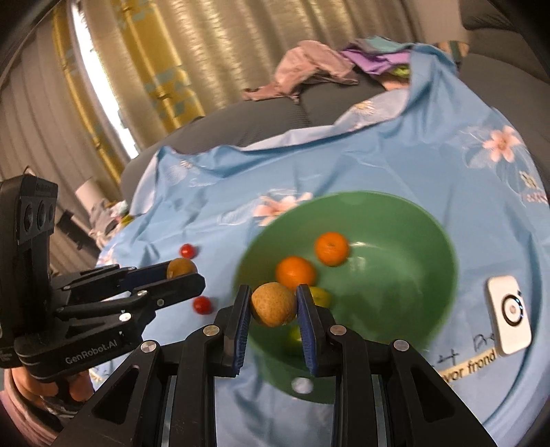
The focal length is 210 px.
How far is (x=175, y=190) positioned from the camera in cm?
62.0

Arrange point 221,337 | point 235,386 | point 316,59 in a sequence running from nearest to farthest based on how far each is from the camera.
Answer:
1. point 221,337
2. point 235,386
3. point 316,59

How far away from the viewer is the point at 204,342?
0.230 feet

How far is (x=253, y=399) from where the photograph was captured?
0.161 metres

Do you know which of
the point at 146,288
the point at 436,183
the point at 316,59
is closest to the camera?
the point at 146,288

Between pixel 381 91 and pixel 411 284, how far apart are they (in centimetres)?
59.2

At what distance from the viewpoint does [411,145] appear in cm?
42.1

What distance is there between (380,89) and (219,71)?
76.0cm

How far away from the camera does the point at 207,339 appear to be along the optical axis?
72 millimetres

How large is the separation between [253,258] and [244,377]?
0.127m

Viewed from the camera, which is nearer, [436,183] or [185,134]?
[436,183]

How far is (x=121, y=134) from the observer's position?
879 mm

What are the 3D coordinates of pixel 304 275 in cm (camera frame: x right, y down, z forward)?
(3.4, 4.3, 22.9)

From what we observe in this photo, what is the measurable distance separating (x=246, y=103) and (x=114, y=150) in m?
0.881

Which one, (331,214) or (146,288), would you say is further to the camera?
(331,214)

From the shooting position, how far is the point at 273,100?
561 millimetres

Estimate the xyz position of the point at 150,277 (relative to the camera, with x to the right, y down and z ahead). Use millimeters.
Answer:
(-98, 33, 146)

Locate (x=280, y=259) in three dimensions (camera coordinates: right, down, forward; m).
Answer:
(0.009, 0.028, 0.255)

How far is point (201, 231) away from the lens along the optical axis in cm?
40.5

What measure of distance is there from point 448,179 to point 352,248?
0.276 metres

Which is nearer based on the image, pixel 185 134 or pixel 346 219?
pixel 346 219

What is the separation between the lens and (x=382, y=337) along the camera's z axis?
0.170 meters

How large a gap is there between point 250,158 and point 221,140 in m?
0.111
